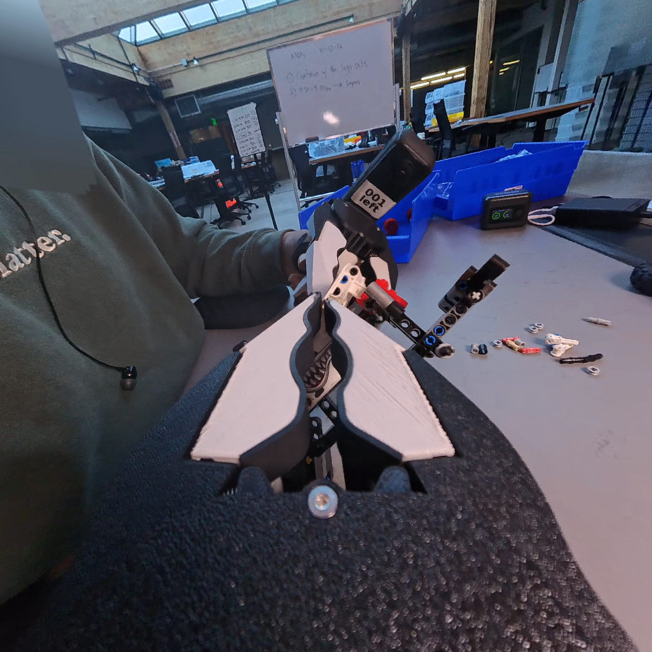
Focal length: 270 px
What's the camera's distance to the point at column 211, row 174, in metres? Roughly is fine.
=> Approximately 3.95 metres.
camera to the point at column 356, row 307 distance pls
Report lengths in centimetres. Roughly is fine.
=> I'd estimate 17 centimetres.
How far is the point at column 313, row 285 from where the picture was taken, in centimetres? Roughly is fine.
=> Estimated at 20 centimetres.
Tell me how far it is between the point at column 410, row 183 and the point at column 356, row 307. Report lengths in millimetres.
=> It comes to 160 millimetres.
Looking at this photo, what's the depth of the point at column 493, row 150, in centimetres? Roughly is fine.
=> Around 74 centimetres.
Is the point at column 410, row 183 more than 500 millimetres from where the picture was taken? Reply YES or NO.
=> NO
